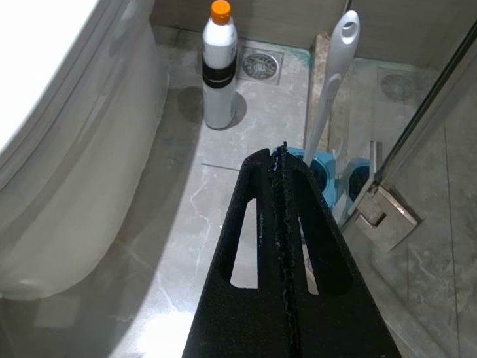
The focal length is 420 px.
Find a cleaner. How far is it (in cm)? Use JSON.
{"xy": [219, 66], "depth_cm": 69.2}
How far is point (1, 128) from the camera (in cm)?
32.7
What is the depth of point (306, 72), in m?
0.902
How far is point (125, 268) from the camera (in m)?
0.700
